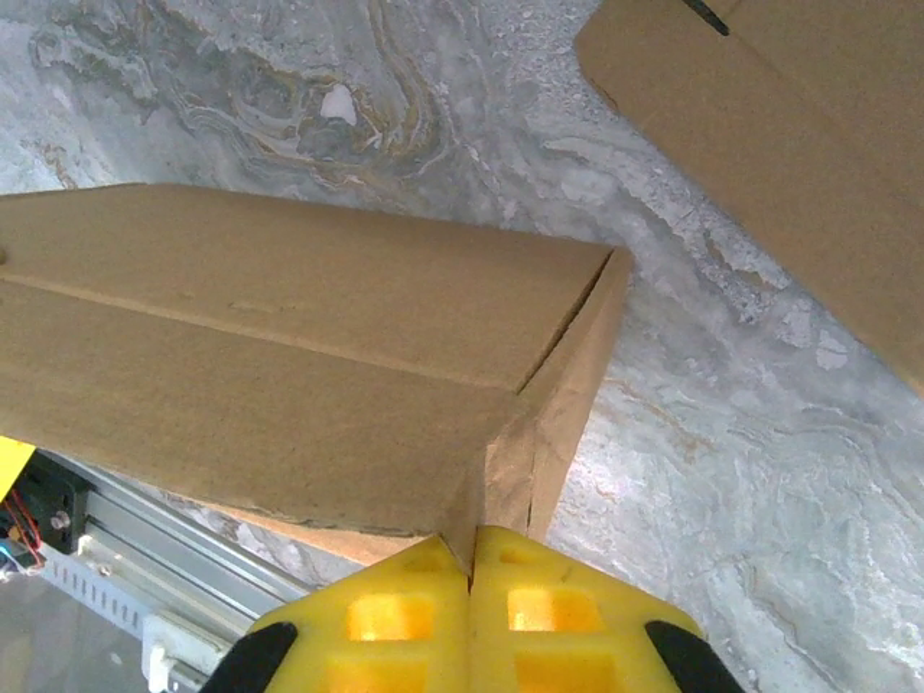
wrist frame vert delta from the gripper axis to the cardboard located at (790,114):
up by 6.1 cm
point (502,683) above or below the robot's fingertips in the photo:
below
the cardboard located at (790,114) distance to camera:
21.4 cm
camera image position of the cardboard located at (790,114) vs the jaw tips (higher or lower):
higher
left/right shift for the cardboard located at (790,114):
right by 12.5 cm
